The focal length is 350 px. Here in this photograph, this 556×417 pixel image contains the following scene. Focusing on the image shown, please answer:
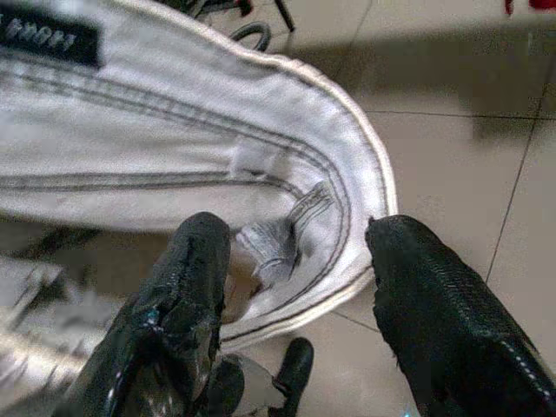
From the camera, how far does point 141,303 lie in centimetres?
6.2

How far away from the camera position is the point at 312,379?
76.6cm

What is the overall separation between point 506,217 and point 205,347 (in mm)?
836

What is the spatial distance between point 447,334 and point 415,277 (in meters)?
0.014

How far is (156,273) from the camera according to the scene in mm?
69

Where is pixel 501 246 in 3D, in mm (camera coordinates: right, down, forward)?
(462, 88, 717)

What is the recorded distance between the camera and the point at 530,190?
0.739 m

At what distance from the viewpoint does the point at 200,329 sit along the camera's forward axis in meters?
0.064

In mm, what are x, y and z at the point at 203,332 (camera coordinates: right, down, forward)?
(-14, 24, 64)

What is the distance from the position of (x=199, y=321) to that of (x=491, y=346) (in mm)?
50

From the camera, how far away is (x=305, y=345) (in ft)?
2.571

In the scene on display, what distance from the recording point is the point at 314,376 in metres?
0.766

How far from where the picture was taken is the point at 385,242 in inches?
3.50

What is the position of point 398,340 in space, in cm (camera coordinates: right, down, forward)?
(2.7, 3.1, 7.8)

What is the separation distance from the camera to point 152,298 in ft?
0.207

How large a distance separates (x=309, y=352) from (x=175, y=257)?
0.779 metres

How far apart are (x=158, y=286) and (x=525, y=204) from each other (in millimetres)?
860

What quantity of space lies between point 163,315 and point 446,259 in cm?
5.7
